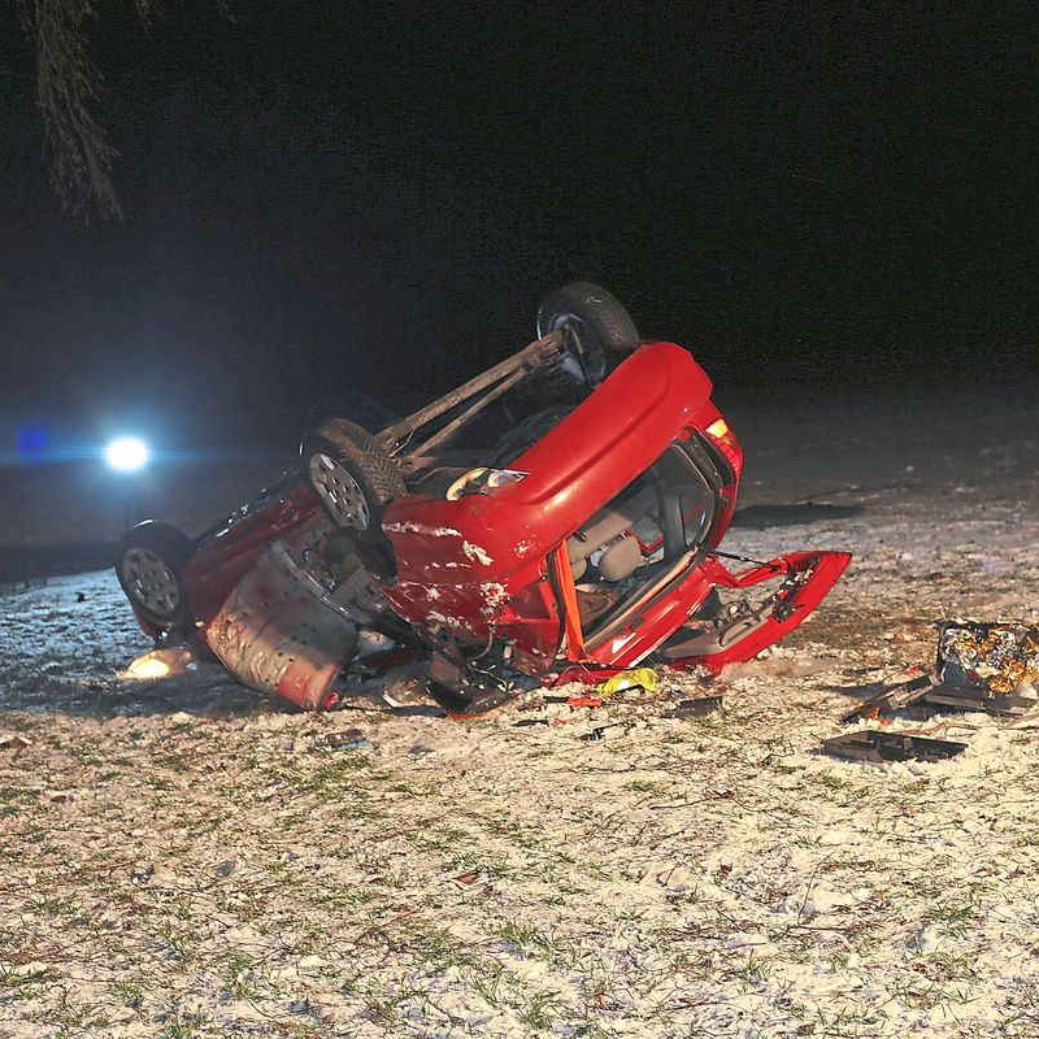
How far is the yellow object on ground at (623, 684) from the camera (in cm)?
696.1
